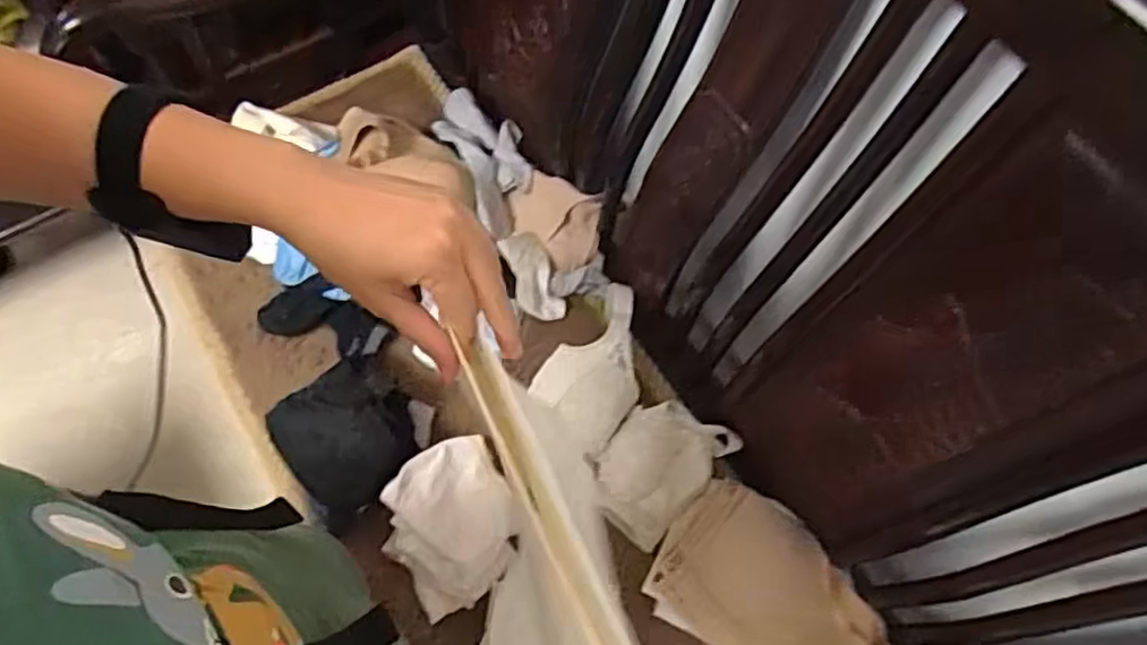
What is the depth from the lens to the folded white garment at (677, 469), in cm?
91.8
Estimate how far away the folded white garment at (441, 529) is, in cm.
87.8
